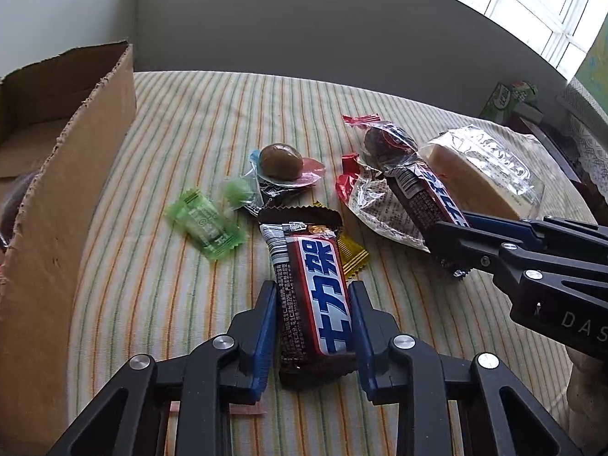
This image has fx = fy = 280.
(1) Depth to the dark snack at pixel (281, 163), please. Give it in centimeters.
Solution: 16.5 centimeters
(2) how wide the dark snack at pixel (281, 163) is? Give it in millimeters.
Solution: 27 millimeters
